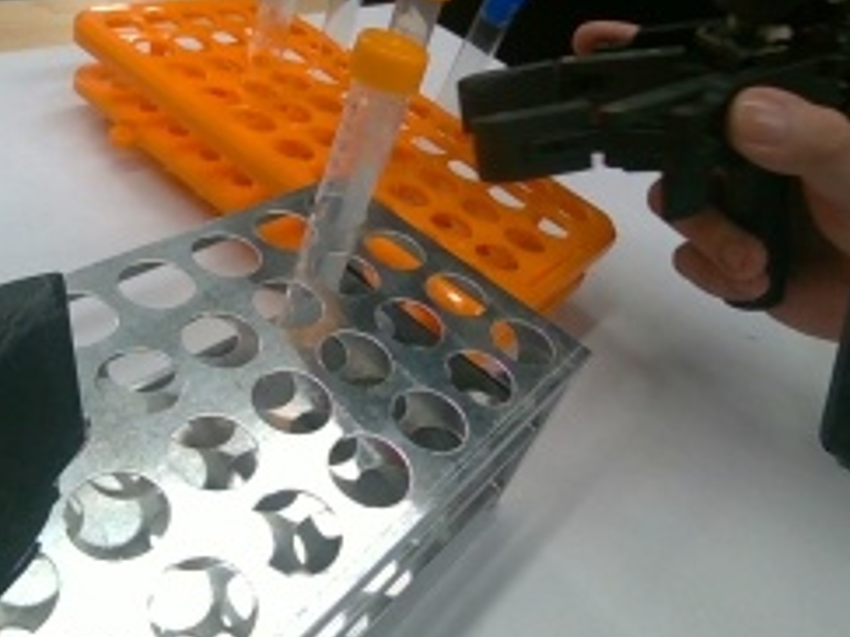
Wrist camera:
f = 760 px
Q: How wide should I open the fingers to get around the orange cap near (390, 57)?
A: 1.9 cm
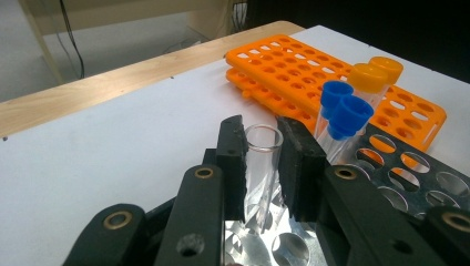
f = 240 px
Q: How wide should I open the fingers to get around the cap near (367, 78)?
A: 2.0 cm
